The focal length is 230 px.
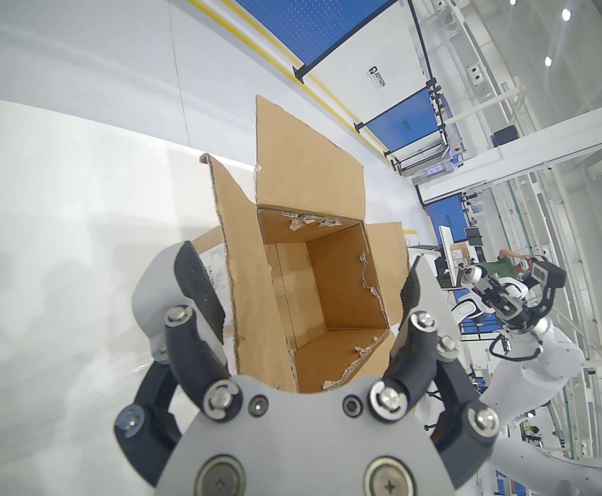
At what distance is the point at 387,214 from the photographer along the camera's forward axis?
3.373 meters

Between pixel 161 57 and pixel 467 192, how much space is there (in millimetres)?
5827

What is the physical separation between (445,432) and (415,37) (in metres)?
3.058

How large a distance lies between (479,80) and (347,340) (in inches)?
254.06

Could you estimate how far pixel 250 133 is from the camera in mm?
1439

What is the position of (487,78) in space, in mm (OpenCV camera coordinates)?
(3797, -3528, 4286)

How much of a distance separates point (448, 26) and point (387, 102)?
363.3 cm

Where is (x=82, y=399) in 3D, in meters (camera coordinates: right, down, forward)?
(-0.232, 0.158, 0.214)

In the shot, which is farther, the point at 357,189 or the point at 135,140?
the point at 357,189

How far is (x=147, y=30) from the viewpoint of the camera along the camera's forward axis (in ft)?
3.331

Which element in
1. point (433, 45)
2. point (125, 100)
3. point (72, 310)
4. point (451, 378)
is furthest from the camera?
point (433, 45)

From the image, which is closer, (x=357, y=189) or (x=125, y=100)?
(x=357, y=189)

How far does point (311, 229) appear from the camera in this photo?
0.425 meters

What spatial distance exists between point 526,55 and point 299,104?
5605 mm

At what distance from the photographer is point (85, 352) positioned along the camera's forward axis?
0.748ft

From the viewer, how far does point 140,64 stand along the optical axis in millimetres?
959

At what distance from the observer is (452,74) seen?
449.3 centimetres

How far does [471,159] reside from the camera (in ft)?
15.362

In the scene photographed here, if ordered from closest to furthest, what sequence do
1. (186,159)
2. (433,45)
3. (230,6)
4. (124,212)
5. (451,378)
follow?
1. (451,378)
2. (124,212)
3. (186,159)
4. (230,6)
5. (433,45)

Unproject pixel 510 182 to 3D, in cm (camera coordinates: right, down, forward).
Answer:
(464.5, -148.1, 480.8)

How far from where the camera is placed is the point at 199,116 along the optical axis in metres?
1.151

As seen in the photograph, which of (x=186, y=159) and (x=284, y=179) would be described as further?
(x=186, y=159)

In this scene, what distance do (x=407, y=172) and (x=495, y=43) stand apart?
3438mm
